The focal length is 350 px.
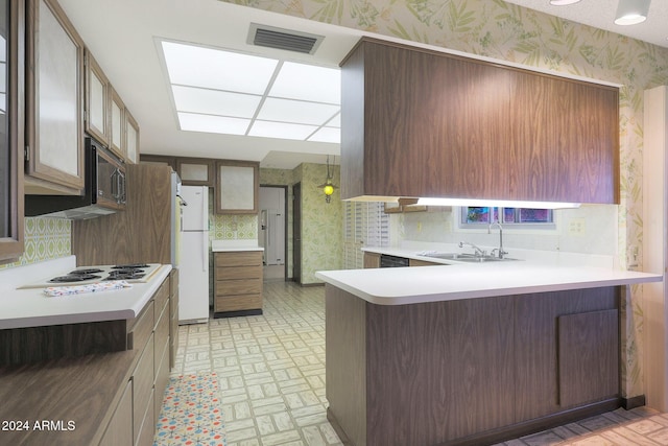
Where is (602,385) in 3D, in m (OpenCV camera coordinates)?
(1.72, 1.04, 2.22)

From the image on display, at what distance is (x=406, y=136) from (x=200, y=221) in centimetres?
324

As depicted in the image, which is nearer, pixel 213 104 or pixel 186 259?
pixel 213 104

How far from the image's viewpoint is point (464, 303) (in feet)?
6.10

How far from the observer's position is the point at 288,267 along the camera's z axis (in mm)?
7414

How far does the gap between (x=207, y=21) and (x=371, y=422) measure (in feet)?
6.72

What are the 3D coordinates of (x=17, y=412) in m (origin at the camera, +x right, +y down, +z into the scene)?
(-0.82, 0.49, 0.90)

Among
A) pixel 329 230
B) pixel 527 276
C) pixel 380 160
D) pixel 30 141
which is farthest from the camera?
pixel 329 230

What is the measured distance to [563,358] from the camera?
208cm

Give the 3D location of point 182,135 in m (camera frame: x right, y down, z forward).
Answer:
(-1.68, -0.97, 3.85)

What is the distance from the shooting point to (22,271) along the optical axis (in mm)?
1812

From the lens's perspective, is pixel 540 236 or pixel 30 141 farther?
pixel 540 236

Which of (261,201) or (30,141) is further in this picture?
(261,201)

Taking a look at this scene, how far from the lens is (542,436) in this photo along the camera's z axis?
200 cm

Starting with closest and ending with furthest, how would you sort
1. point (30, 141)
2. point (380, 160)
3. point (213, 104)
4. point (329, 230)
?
point (30, 141), point (380, 160), point (213, 104), point (329, 230)

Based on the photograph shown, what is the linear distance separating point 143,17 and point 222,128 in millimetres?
2088

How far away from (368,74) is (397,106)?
0.69 feet

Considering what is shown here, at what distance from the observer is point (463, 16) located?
1878mm

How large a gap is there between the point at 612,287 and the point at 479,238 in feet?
4.95

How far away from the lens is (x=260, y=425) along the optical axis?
6.99ft

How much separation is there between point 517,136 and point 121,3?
7.14 ft

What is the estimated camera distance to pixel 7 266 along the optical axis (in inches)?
67.7

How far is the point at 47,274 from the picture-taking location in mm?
2104
